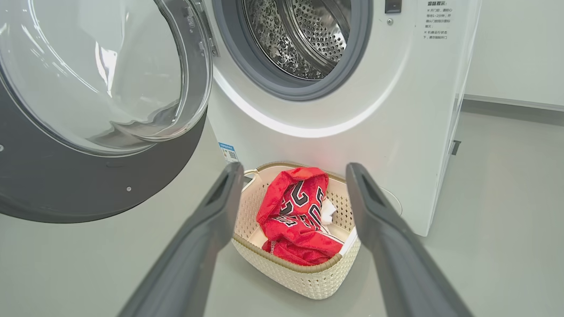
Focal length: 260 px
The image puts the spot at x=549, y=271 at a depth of 45.2 cm.
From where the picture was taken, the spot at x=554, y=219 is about 53.8 cm away.
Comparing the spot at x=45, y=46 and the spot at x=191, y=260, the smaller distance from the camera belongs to the spot at x=191, y=260.
